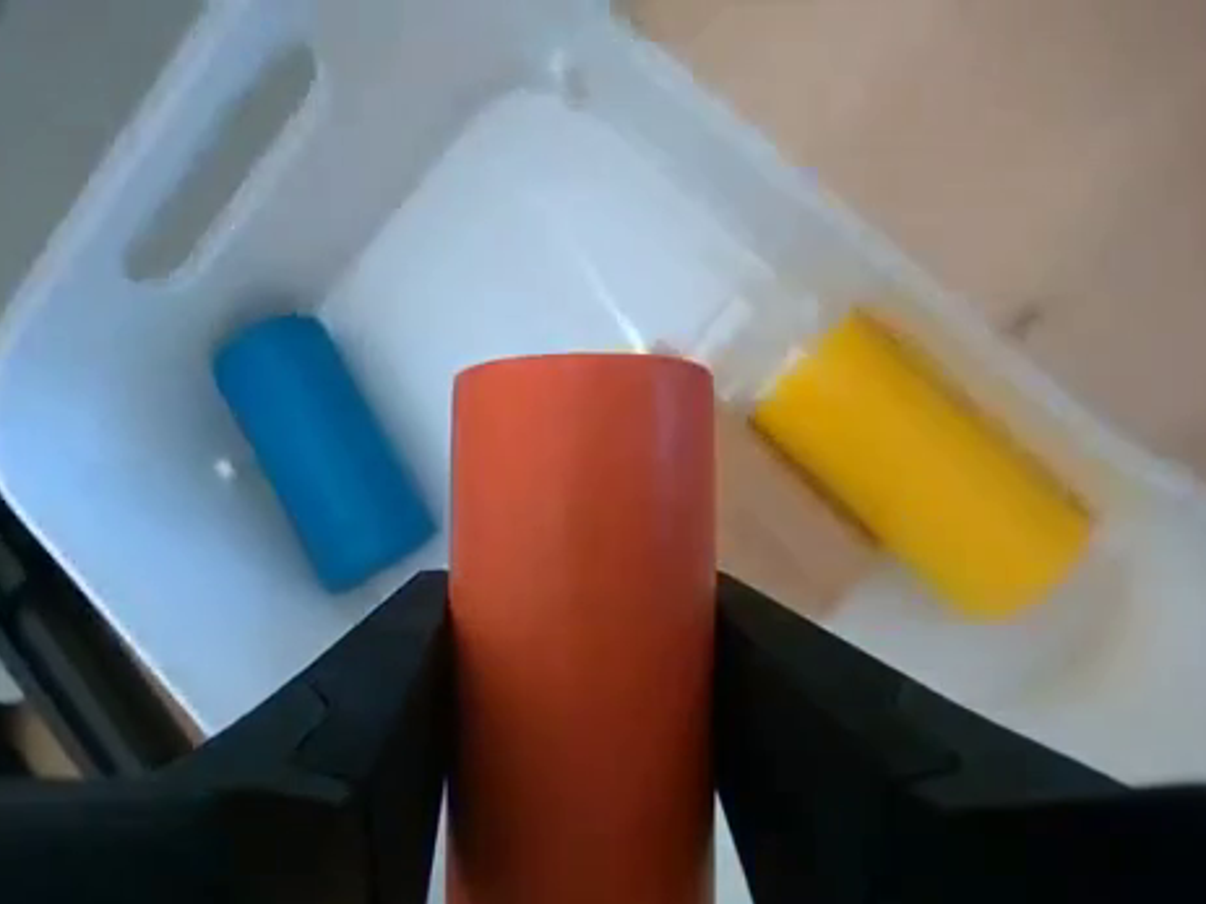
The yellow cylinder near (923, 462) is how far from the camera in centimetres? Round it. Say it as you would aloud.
Sixteen centimetres
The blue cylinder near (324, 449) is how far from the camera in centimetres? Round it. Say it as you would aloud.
Twenty centimetres
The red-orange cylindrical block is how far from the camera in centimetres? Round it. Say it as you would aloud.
Eight centimetres
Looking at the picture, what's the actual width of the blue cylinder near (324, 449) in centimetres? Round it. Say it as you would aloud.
Three centimetres
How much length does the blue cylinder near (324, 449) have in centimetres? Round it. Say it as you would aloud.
Seven centimetres
